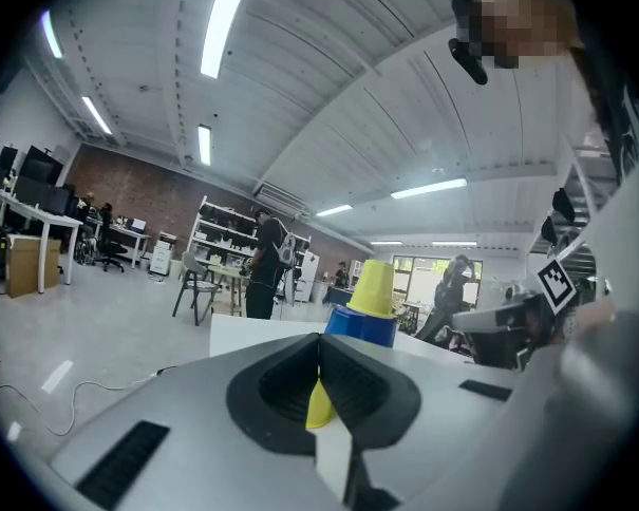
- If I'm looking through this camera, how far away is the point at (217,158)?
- ~2.921 m
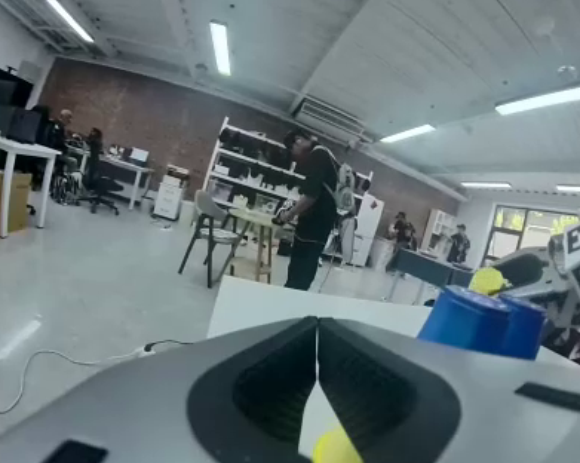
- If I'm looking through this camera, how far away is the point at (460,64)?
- ~1.595 m
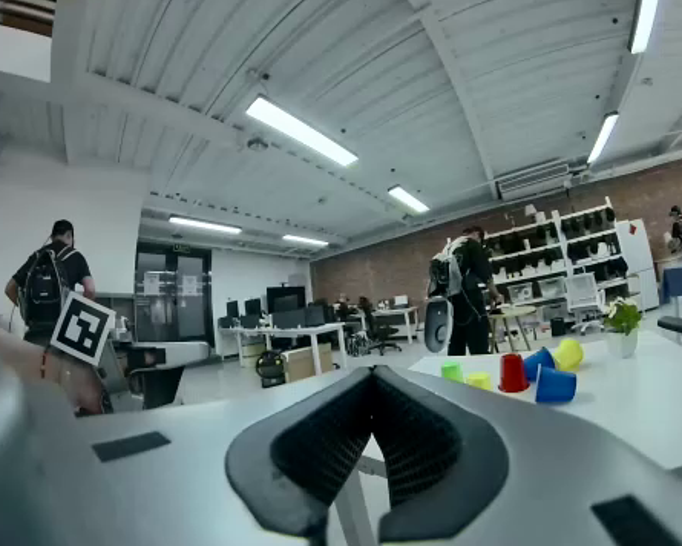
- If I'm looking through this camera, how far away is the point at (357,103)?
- ~1.930 m
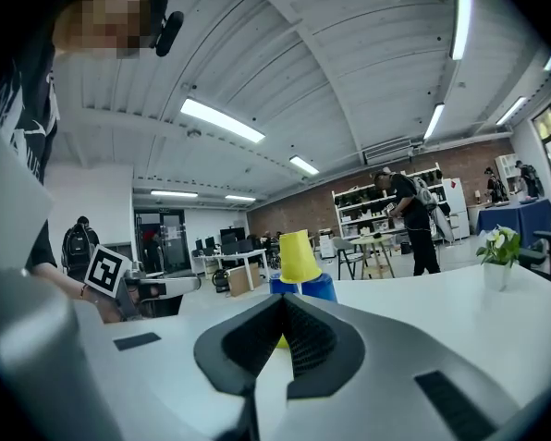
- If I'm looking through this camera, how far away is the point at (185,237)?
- ~4.802 m
